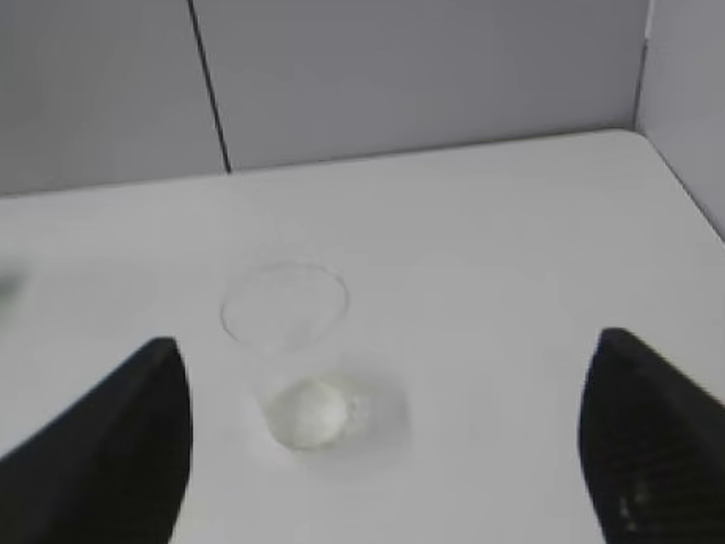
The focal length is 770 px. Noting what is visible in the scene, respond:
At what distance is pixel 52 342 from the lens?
0.569 m

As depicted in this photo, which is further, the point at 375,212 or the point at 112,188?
the point at 112,188

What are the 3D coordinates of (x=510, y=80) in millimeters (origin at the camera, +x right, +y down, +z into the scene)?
(134, -173, 685)

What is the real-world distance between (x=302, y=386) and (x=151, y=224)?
24.7cm

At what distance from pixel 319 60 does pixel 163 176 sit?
187 mm

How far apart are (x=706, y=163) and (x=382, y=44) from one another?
28.4 centimetres

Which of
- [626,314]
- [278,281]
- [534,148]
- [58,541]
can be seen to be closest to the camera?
[58,541]

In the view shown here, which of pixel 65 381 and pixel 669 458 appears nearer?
pixel 669 458

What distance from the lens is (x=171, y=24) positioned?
632 mm

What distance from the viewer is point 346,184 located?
69.2 cm

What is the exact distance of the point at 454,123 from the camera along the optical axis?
2.328 feet

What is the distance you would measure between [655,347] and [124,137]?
1.578 ft

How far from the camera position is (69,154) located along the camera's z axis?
707mm

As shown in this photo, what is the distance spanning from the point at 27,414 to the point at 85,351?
58 mm

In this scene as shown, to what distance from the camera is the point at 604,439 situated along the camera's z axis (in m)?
0.113

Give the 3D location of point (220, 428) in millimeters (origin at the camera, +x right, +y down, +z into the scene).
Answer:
(-88, 97, 489)

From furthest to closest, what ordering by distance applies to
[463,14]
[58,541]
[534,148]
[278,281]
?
[534,148]
[463,14]
[278,281]
[58,541]

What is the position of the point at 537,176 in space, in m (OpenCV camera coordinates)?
(0.154, -0.084, 0.668)

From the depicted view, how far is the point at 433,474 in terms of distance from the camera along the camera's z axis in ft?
1.462

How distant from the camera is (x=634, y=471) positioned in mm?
103

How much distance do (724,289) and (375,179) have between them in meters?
0.304

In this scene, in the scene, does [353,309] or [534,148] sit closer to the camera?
[353,309]

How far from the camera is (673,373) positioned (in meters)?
0.106
